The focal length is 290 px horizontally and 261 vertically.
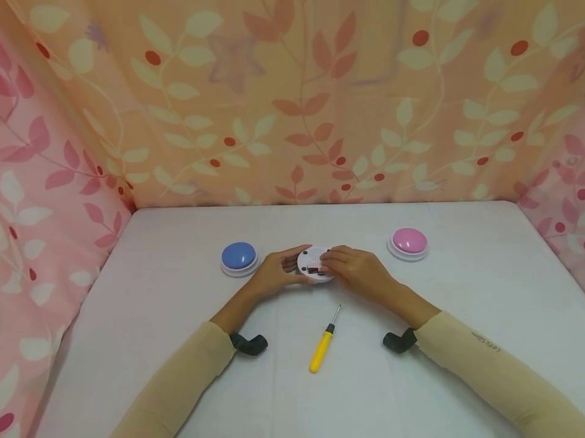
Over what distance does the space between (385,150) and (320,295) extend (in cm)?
37.4

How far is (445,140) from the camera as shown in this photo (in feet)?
1.98

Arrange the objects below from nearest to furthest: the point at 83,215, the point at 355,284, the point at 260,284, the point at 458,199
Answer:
the point at 355,284 < the point at 260,284 < the point at 83,215 < the point at 458,199

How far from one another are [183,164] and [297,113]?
0.29m

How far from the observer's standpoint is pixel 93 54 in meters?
0.47

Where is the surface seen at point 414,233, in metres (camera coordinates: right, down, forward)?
(0.280, 0.038, 0.649)

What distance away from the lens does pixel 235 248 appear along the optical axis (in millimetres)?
625

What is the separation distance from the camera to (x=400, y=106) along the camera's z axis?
0.54 metres

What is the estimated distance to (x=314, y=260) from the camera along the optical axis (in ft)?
1.90

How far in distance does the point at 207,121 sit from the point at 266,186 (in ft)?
0.72

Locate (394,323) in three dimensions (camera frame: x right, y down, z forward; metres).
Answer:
(0.187, 0.215, 0.520)

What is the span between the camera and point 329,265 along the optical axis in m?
0.53

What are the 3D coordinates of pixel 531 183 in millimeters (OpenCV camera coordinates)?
(586, -97, 686)

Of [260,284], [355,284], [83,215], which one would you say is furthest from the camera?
[83,215]

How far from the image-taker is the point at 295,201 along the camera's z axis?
765 millimetres

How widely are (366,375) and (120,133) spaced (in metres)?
0.68

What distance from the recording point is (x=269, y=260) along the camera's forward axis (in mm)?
561

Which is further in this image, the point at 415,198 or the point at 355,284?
the point at 415,198

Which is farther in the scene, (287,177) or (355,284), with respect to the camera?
(287,177)

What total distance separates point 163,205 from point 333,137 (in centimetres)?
48.7

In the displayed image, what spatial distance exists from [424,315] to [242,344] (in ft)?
0.99

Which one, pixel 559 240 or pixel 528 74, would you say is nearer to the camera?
pixel 528 74

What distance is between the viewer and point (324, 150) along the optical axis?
0.63 m
